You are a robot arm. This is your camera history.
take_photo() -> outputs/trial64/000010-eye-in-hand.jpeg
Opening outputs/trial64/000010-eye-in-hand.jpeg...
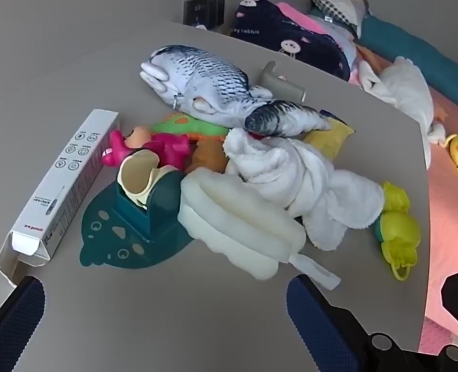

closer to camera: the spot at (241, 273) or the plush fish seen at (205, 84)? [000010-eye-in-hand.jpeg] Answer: The spot at (241, 273).
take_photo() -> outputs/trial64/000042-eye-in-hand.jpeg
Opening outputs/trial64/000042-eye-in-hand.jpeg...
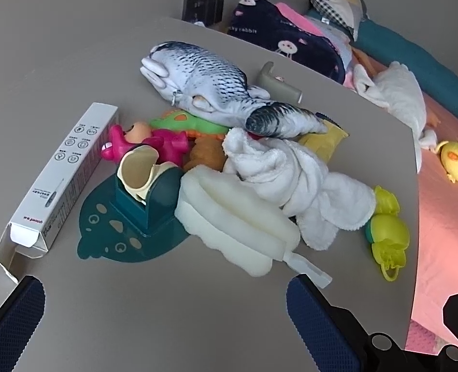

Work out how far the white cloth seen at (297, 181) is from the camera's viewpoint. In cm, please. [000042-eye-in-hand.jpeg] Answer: 20.1 cm.
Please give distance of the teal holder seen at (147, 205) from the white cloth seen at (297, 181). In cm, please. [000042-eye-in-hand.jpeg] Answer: 10.1 cm.
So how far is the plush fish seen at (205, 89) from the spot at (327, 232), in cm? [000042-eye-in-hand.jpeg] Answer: 15.6 cm.
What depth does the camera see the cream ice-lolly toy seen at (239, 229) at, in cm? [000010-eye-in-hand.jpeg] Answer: 16.8 cm.
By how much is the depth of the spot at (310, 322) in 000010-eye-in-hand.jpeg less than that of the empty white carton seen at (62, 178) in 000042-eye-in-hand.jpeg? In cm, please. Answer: 8.9 cm.
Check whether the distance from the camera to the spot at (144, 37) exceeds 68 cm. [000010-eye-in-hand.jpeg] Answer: Nope.
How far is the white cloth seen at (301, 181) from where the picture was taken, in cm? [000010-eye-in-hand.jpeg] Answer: 19.7 cm.
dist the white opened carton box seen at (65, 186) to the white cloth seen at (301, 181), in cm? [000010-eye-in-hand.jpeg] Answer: 16.0 cm.
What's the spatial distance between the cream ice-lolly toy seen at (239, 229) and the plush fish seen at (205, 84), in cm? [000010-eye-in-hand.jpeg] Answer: 13.8 cm.
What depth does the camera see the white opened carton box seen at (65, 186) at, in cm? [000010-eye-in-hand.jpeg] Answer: 18.0 cm.
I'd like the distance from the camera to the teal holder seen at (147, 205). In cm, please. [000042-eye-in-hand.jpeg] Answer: 18.2 cm.
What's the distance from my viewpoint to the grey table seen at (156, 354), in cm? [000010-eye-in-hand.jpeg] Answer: 14.6 cm.
